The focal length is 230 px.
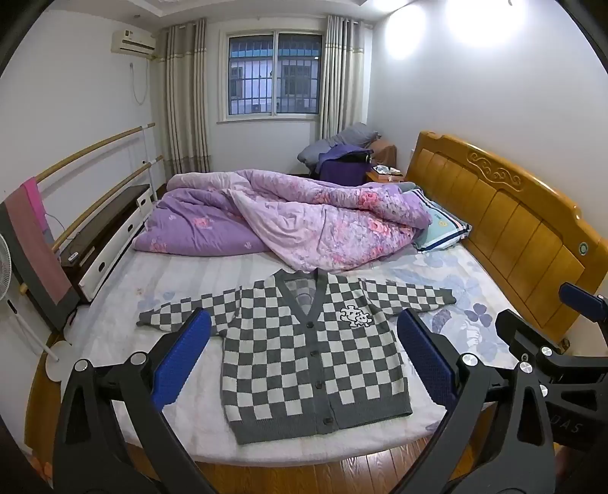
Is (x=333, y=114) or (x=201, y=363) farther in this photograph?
(x=333, y=114)

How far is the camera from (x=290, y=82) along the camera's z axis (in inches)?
105.07

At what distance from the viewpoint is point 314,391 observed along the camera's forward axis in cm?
57.5

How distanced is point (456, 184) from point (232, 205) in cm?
142.0

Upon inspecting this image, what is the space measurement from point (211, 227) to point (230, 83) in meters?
2.67

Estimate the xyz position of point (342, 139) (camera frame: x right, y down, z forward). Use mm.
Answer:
(473, -1299, 2616)

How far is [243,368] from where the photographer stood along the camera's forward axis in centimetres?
62.8

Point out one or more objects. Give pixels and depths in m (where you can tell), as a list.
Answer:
- wooden headboard (513,228)
- pillow (440,224): 1.227 m
- grey-and-white checkered cardigan (304,353): 0.679 m
- bed (113,341): 0.606 m
- crumpled purple floral quilt (288,216): 1.151 m
- low cabinet (110,231): 1.516 m

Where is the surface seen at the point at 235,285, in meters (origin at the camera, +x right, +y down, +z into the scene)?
(-0.283, 0.166, 0.933)

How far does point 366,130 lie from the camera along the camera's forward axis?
255.1 centimetres

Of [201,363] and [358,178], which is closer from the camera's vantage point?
[201,363]

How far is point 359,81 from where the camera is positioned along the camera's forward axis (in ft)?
8.44

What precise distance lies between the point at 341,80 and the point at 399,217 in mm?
2538

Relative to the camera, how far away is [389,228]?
1.09 meters

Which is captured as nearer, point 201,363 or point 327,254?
point 201,363

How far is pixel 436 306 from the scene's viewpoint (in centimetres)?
85.3

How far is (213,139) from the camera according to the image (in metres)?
2.86

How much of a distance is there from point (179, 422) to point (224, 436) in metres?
0.14
